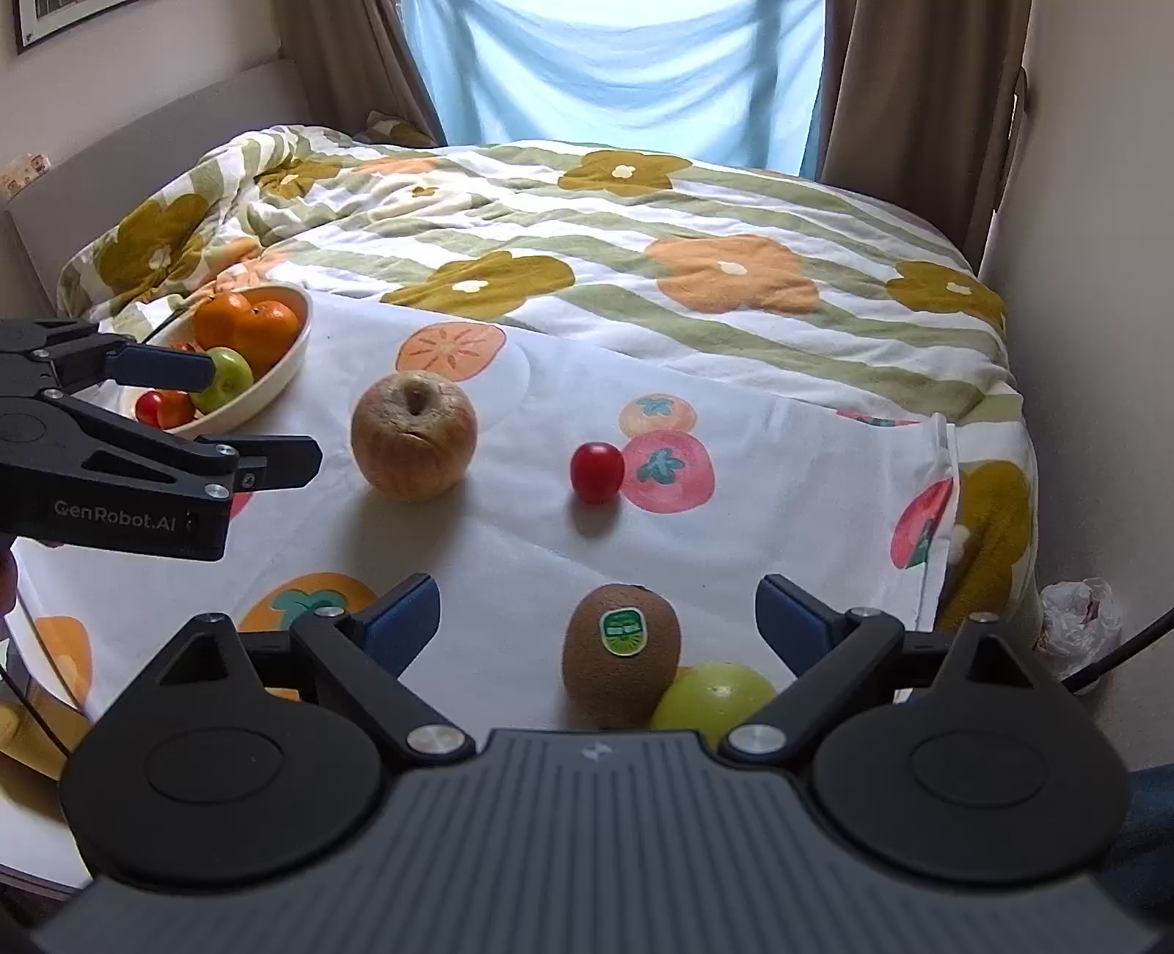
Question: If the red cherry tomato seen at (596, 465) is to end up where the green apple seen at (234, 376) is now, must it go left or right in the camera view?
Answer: Left.

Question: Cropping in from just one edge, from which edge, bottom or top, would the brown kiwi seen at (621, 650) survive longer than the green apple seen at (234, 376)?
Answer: Top.

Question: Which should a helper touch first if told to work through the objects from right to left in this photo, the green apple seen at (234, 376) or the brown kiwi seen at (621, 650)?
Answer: The brown kiwi.

